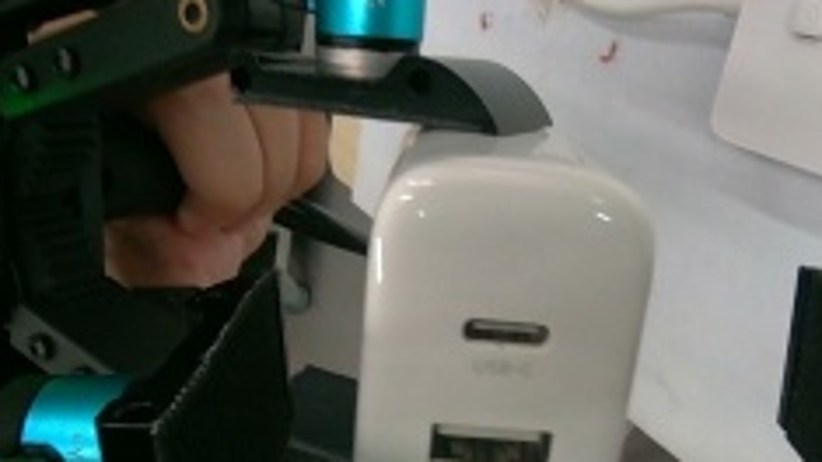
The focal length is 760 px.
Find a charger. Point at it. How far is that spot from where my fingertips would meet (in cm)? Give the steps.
Where the fingertips would meet: at (517, 316), depth ≈ 11.2 cm
Charger: at (505, 379), depth ≈ 6.1 cm
Forward = object depth - fingertip depth = 6.1 - 11.2 = -5.1 cm
Right of the fingertips ≈ -0.5 cm
Down from the fingertips ≈ 0.2 cm
Straight-line distance = √(forward² + right² + down²) = √((-5.1)² + (-0.5)² + 0.2²) = 5.1 cm
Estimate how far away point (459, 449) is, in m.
0.06
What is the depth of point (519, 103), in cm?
8.2
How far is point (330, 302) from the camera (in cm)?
221.7
